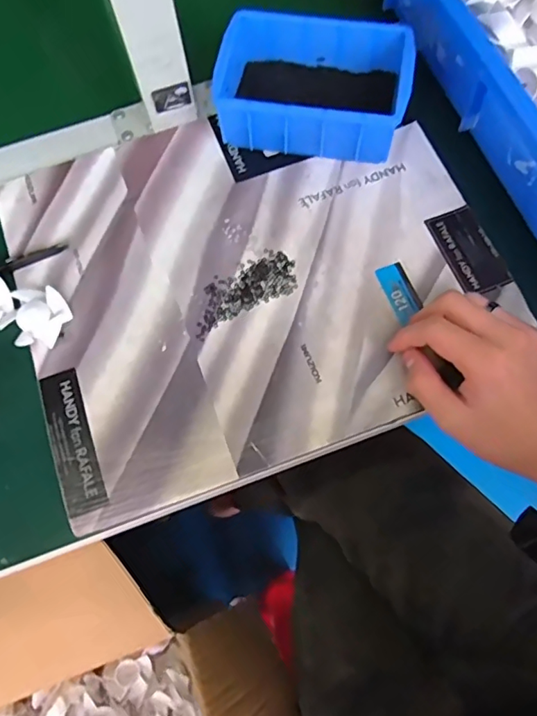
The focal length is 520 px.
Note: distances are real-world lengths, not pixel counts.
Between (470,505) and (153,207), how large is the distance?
37.6cm

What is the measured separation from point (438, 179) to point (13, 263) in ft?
1.109

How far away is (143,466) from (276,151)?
0.887ft

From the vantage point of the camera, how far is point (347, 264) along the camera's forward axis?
397 millimetres

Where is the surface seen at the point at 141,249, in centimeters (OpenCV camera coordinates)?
(-9.9, -8.5, 41.0)

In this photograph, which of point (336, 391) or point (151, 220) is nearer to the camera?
point (336, 391)

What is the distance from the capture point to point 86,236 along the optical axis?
1.363 ft

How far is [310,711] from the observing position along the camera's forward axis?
1.596 ft

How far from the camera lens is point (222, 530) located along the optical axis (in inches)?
40.19

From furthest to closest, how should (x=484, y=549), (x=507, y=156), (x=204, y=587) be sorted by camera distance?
(x=204, y=587) → (x=484, y=549) → (x=507, y=156)

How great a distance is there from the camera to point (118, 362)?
14.92 inches

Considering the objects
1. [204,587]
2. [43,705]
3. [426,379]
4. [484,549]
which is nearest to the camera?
[426,379]

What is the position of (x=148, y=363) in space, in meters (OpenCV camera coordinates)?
(-0.086, 0.004, 0.378)

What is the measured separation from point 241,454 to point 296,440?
38 millimetres

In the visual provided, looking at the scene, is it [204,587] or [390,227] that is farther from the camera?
[204,587]

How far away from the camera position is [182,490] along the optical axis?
1.133 ft

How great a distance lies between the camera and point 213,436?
35.4 centimetres

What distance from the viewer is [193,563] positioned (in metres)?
0.985

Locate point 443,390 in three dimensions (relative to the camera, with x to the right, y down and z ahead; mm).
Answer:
(113, 21, 337)

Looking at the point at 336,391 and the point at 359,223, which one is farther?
the point at 359,223

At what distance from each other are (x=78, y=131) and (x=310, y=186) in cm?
20.7

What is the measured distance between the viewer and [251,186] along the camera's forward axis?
1.389 feet

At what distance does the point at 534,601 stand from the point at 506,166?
13.94 inches
